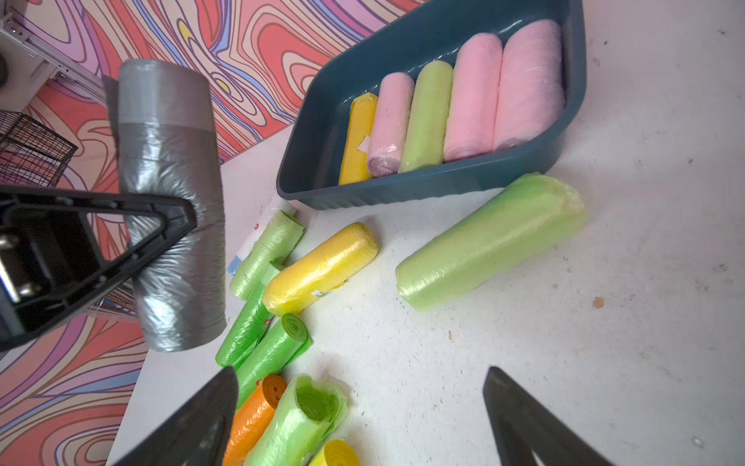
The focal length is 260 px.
**How far do the fingertips need to slide left or right to match up with the light green roll near column 311, row 408 in inches? A rough figure will do. Tell me briefly.**
Looks like 2 inches left.

**vertical distance from gripper axis to the pink roll near column 531, row 91 (end-effector frame) in inches? A rough figure will do. Tell me briefly.**
4 inches up.

**Please report the up or down distance, in the wrist camera image, between the gripper's pointing line and the light green roll near column 311, row 408. (in inches) A rough figure will do. Tell me briefly.**
Around 7 inches down, I think.

**How far forward along the approach axis does the yellow roll near column 347, row 251 sit relative to the gripper's fingertips in inches? A rough figure will do. Tell me briefly.**
About 8 inches along the axis.

**How deep is the pink roll near column 531, row 91 relative to the fingertips, in the gripper's pointing direction in inches? A rough figure will do. Tell me briefly.**
Approximately 8 inches.

